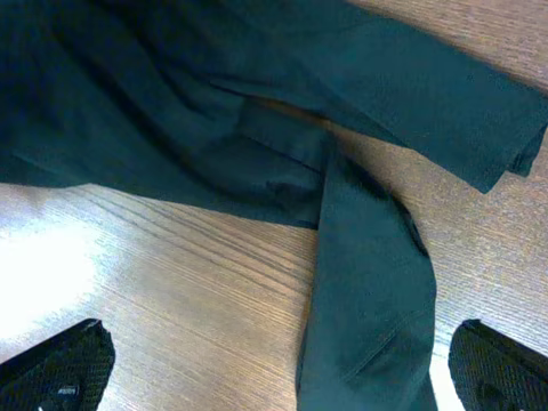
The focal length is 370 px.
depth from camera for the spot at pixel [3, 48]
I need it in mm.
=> 355
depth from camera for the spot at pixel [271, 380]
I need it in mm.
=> 317
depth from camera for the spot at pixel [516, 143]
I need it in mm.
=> 241
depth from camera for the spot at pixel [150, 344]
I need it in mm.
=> 348
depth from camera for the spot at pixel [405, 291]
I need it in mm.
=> 273
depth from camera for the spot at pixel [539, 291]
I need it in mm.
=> 257
